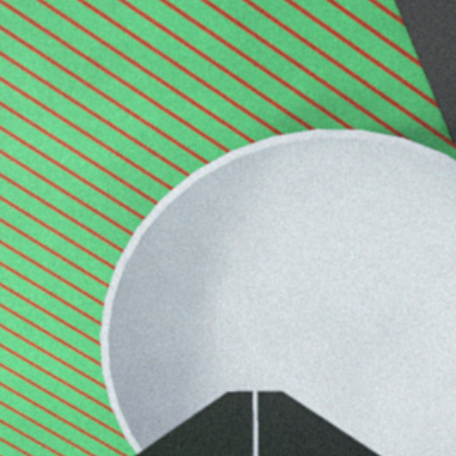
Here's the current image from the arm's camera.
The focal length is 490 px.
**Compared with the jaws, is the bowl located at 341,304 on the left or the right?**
right

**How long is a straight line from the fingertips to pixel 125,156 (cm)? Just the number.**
15.7

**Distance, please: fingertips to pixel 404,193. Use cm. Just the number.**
13.7

